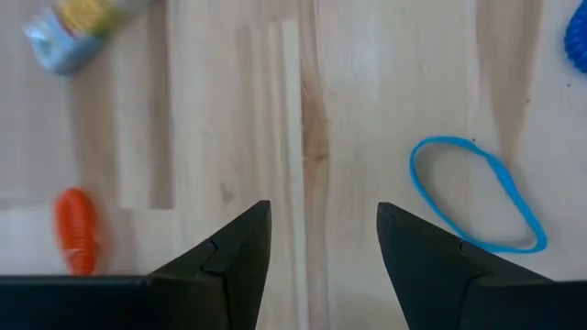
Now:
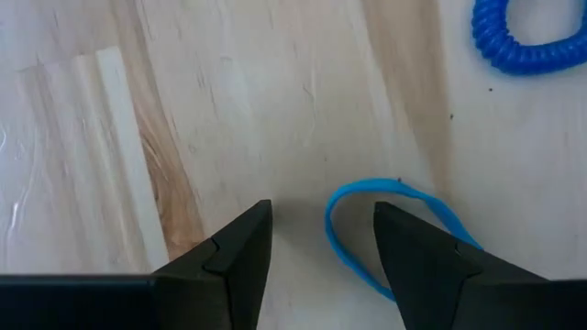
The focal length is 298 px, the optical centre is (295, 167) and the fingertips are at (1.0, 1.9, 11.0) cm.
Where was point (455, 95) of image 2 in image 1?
[535, 86]
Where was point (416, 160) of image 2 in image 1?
[489, 128]
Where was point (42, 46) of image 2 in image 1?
[250, 14]
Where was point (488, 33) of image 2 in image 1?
[576, 40]
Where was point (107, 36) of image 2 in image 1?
[291, 11]
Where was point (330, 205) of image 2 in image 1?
[416, 149]
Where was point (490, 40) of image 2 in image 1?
[576, 46]
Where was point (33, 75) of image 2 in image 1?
[241, 32]
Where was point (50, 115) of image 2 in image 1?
[247, 58]
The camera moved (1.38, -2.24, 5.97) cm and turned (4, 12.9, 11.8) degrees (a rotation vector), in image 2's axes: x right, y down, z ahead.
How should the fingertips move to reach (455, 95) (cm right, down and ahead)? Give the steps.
Same point in image 1: (535, 86)
Lens distortion: small, but there's too little parallax to triangulate reliably
Depth ≈ 11.0 cm
Right of the camera = (x − centre x) × depth ÷ focal length = (455 − 295) × 11.0 ÷ 298 = 5.9 cm
Down from the camera = (y − centre y) × depth ÷ focal length = (95 − 167) × 11.0 ÷ 298 = -2.7 cm
Offset = (right, down, depth) − fingertips = (5.9, -2.7, 11.0) − (1.0, 1.9, 11.0) = (4.9, -4.6, 0.0) cm
If I closed now, would that point be between the fingertips? no
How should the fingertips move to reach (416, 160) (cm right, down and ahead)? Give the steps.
Same point in image 1: (489, 128)
Lens distortion: small, but there's too little parallax to triangulate reliably
Depth ≈ 11.0 cm
Right of the camera = (x − centre x) × depth ÷ focal length = (416 − 295) × 11.0 ÷ 298 = 4.5 cm
Down from the camera = (y − centre y) × depth ÷ focal length = (160 − 167) × 11.0 ÷ 298 = -0.3 cm
Offset = (right, down, depth) − fingertips = (4.5, -0.3, 11.0) − (1.0, 1.9, 11.0) = (3.5, -2.2, 0.0) cm
If I closed now, would that point be between the fingertips? no
